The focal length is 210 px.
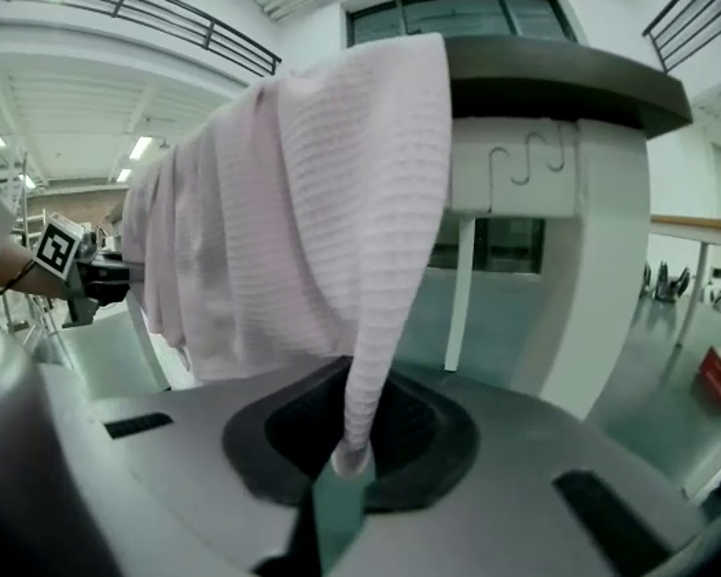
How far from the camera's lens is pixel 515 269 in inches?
90.43

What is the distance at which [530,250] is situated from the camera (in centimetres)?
214.5

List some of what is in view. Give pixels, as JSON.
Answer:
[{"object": "dress", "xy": [311, 215]}]

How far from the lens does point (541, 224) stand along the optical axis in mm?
1976

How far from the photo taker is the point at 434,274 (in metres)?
2.514

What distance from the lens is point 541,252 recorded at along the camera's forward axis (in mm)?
2065

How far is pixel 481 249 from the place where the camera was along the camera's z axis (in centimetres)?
239.4

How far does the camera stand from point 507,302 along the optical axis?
5.186ft

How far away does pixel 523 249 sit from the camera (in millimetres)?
2178
